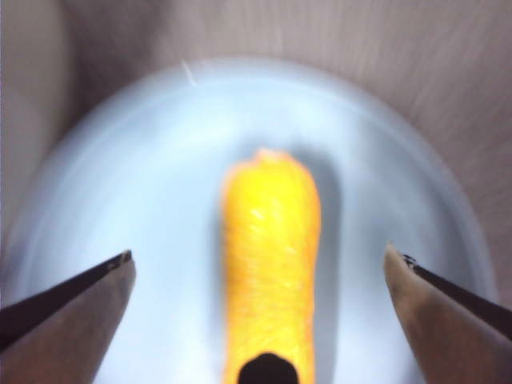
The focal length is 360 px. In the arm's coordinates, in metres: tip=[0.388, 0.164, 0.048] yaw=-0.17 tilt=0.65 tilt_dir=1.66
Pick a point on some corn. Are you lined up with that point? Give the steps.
Corn: at (270, 280)
Where the gripper would land if it went straight down: (262, 260)
Offset right in the image ≈ 0.004 m
Offset up in the image ≈ -0.007 m
Image right, in the arm's axes = (cos(yaw), sin(yaw)) = (cos(-0.17), sin(-0.17)) = (0.986, -0.169)
Image up, in the arm's axes = (-sin(yaw), cos(yaw)) = (0.169, 0.986)
Move = offset right × image right + offset up × image up = 0.004 × (0.986, -0.169) + (-0.007) × (0.169, 0.986) = (0.003, -0.008) m
New position = tip + move = (0.388, 0.164) + (0.003, -0.008) = (0.391, 0.156) m
Distance to move = √(0.003² + (-0.008)²) = 0.009 m
Lined up (within 0.02 m)? 0.009 < 0.02, so yes
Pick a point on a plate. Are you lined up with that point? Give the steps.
Plate: at (143, 183)
Where the gripper would land if it went straight down: (262, 260)
Offset right in the image ≈ -0.064 m
Offset up in the image ≈ 0.040 m
Image right, in the arm's axes = (cos(yaw), sin(yaw)) = (cos(-0.17), sin(-0.17)) = (0.986, -0.169)
Image up, in the arm's axes = (-sin(yaw), cos(yaw)) = (0.169, 0.986)
Move = offset right × image right + offset up × image up = -0.064 × (0.986, -0.169) + 0.040 × (0.169, 0.986) = (-0.056, 0.050) m
New position = tip + move = (0.388, 0.164) + (-0.056, 0.050) = (0.332, 0.214) m
Distance to move = √((-0.056)² + 0.050²) = 0.075 m
Lined up (within 0.02 m)? 0.075 ≥ 0.02, so no
